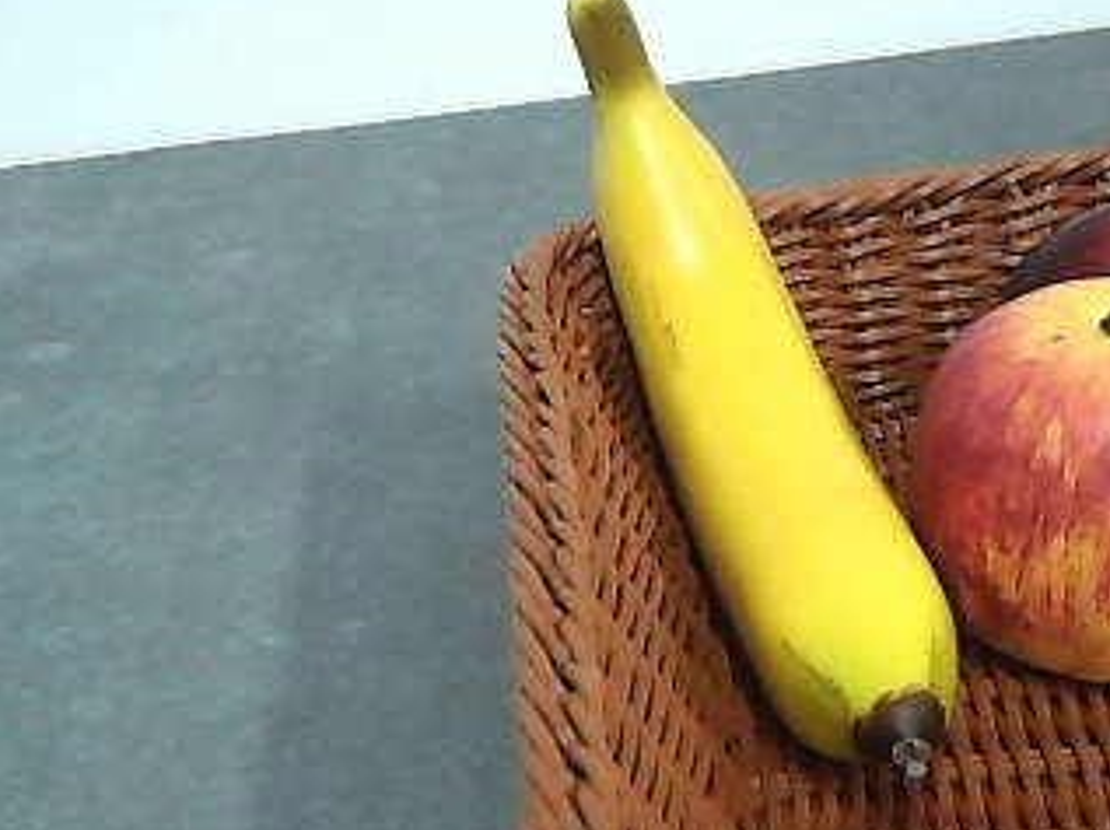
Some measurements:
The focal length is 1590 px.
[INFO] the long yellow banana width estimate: 0.036 meters
